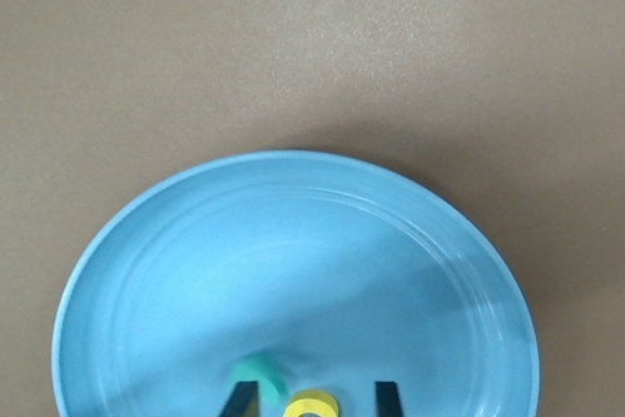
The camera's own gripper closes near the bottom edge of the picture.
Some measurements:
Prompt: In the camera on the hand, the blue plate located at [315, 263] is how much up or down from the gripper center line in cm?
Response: On the wrist cam picture, the blue plate is away from where the fingers aim, vertically, by 4.2 centimetres up.

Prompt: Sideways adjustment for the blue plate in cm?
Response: Measured left/right from the fingertips, the blue plate sits 0.3 centimetres left.

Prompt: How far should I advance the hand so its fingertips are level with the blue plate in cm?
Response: Depth-wise, along the approach, the blue plate lies in front of the fingers by 4.4 centimetres.

